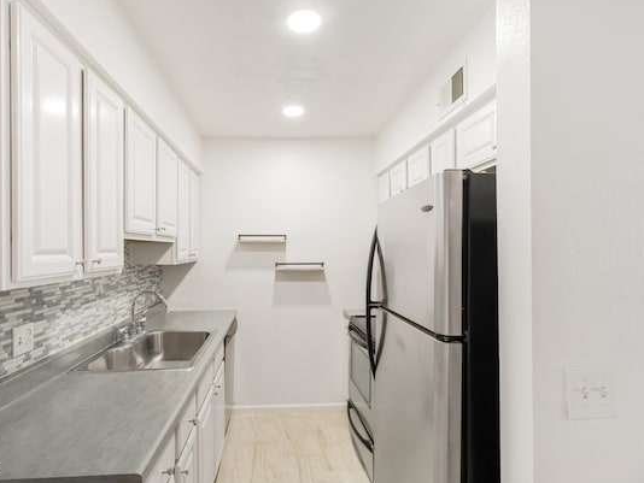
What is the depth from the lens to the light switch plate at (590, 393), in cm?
90.1
